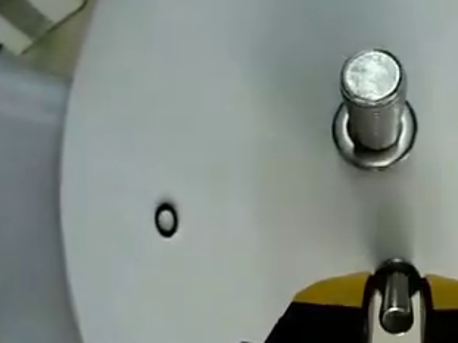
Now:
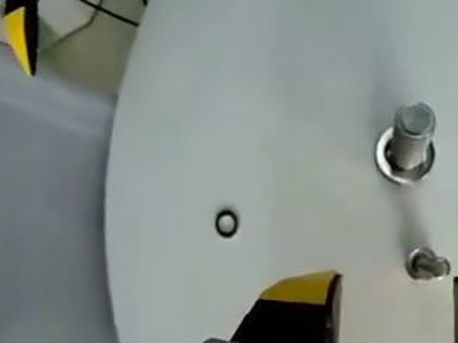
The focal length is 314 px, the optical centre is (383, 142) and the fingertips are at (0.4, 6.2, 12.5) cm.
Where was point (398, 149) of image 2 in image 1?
[359, 125]
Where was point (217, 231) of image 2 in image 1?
[157, 228]
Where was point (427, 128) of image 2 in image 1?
[388, 94]
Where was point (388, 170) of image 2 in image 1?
[351, 152]
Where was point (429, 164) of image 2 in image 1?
[408, 143]
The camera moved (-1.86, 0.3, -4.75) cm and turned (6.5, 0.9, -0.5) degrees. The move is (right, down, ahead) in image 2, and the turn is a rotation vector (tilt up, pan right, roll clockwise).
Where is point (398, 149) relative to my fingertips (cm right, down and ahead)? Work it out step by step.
Match in image 1: (359, 125)
Lens distortion: small
Without the rotation = (359, 125) rotated by (-6.5, -0.9, 0.5) degrees = (354, 160)
Parallax in x = 354 - 398 = -44 px
Pixels from centre = 354 - 383 = -29 px
Depth = (focal length * move right - pixels from centre * move ahead) / parallax = (314 * (-1.86) - (-29) * (-4.75)) / (-44) = (-584.04 - 137.75) / (-44) = -721.79 / (-44) = 16.4 cm
Right of the camera = (x - centre x) * depth / focal length = (398 - 383) * 16.4 / 314 = 0.8 cm
Down from the camera = (y - centre y) * depth / focal length = (149 - 142) * 16.4 / 314 = 0.4 cm
Offset = (right, down, depth) - fingertips = (0.8, 0.4, 16.4) - (0.4, 6.2, 12.5) = (0.4, -5.8, 3.9) cm
Would closing now pinch that exact spot? no
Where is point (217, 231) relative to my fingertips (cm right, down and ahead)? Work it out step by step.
Match in image 1: (157, 228)
Lens distortion: too large to triangulate
Depth ~ 18.2 cm
Right of the camera ~ -11.1 cm
Down from the camera ~ 5.9 cm
Offset = (right, down, depth) - fingertips = (-11.1, 5.9, 18.2) - (0.4, 6.2, 12.5) = (-11.5, -0.3, 5.7) cm
Would closing now pinch that exact spot? no
